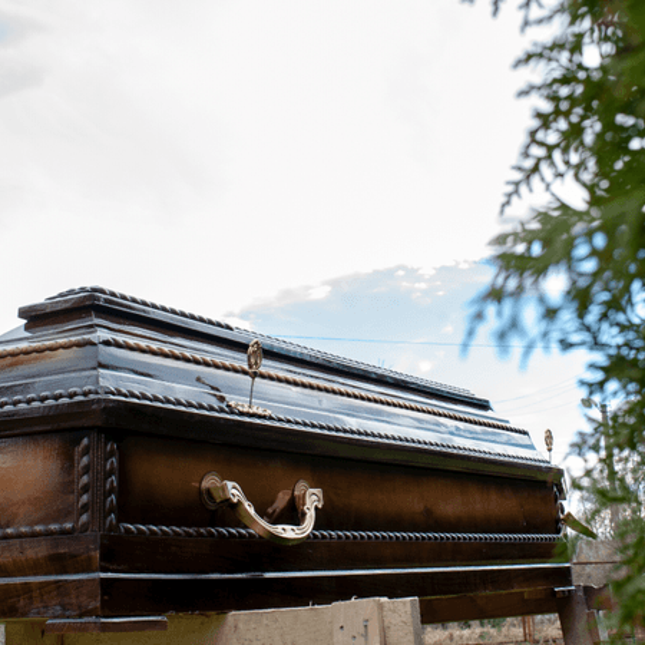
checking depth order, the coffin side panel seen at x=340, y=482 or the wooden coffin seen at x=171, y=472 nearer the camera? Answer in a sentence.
Of the wooden coffin seen at x=171, y=472 and the coffin side panel seen at x=340, y=482, the one nearer the lens is the wooden coffin.

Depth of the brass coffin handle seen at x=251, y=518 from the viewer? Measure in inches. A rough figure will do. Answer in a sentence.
From the viewpoint of this photo, the brass coffin handle seen at x=251, y=518 is 90 in away.

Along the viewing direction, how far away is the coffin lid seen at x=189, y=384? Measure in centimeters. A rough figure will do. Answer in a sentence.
The range from the camera to the coffin lid seen at x=189, y=384 is 245 cm.

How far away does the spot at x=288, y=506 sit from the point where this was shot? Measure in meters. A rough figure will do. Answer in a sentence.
The camera is separated from the spot at x=288, y=506 by 2.48 m.

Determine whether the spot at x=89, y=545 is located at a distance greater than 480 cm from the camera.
no

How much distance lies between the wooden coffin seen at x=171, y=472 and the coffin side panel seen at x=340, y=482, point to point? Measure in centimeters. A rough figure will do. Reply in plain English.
Straight-line distance, the wooden coffin seen at x=171, y=472 to the coffin side panel seen at x=340, y=482: 55 cm.

